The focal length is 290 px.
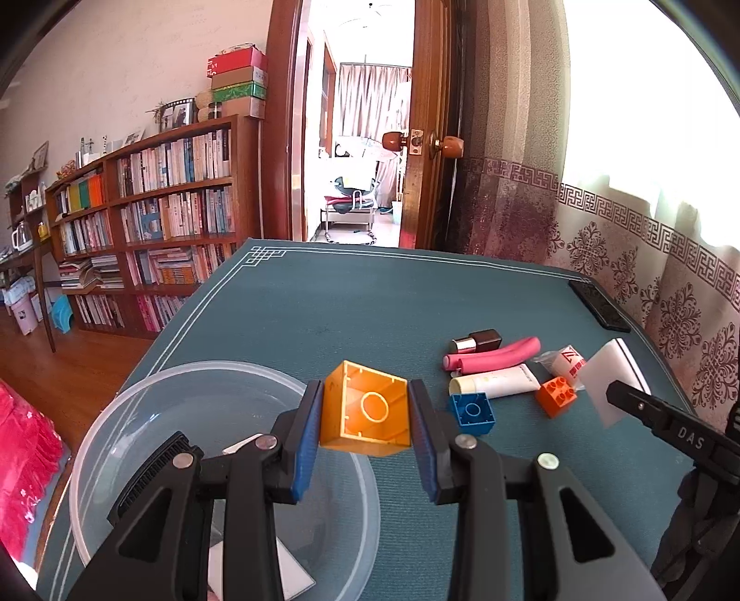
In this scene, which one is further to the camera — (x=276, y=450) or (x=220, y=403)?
(x=220, y=403)

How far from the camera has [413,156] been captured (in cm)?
49.8

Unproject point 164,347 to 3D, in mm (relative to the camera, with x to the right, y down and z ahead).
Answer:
(-227, 37, 265)

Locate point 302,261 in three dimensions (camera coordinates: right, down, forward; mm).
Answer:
(-102, -90, 456)

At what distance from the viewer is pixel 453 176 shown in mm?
807

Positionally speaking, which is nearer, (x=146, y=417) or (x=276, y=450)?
(x=276, y=450)

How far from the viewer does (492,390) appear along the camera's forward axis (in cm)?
22.1

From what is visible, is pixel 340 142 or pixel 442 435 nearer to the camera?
pixel 442 435

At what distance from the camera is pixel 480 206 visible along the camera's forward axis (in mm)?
664

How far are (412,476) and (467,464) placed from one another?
0.13 metres

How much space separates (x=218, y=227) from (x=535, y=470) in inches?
51.04

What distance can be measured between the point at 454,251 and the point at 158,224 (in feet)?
4.23

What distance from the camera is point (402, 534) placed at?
138mm

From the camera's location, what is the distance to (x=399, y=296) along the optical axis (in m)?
0.38

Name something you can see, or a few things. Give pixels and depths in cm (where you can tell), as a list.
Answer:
- blue brick (471,412): 20.6 cm
- tablecloth (370,304): 35.5 cm
- glossy orange plastic block (367,408): 10.3 cm
- clear bowl (138,407)

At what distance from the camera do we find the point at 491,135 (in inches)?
21.81

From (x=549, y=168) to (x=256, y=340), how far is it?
0.72 m

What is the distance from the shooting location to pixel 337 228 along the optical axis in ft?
10.45
